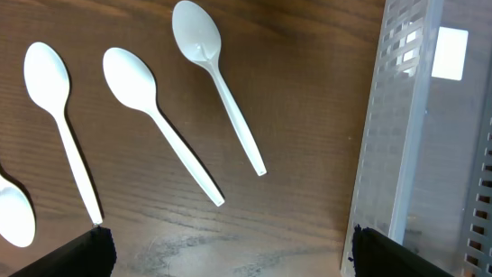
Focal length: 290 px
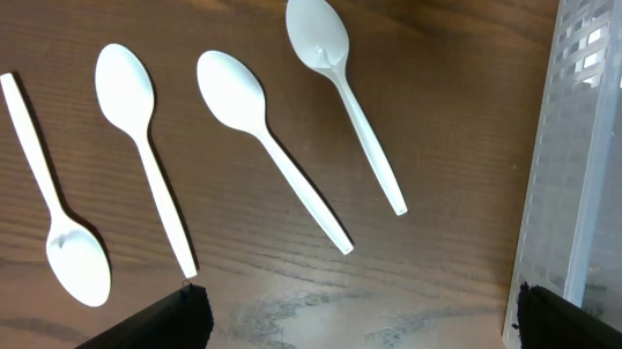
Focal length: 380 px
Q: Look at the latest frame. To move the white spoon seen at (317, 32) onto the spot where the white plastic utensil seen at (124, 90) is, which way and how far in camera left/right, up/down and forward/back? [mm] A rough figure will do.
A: left by 132 mm, down by 39 mm, back by 1 mm
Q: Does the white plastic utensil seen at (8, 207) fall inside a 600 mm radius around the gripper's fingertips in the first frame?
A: yes
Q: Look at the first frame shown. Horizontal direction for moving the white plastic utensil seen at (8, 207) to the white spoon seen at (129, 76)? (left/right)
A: right
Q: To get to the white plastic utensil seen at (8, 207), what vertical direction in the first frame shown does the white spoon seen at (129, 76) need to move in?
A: down
